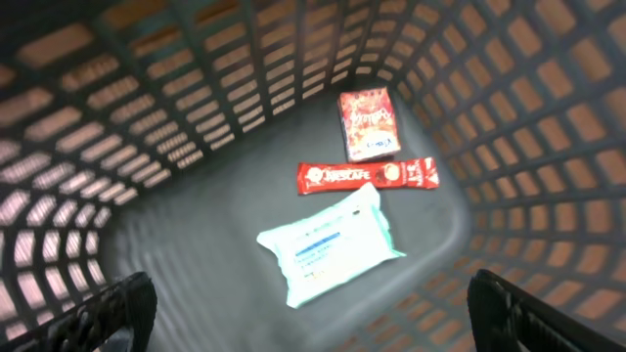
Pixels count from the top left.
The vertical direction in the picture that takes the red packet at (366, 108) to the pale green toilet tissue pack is down.
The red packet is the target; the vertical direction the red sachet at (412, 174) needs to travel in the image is up.
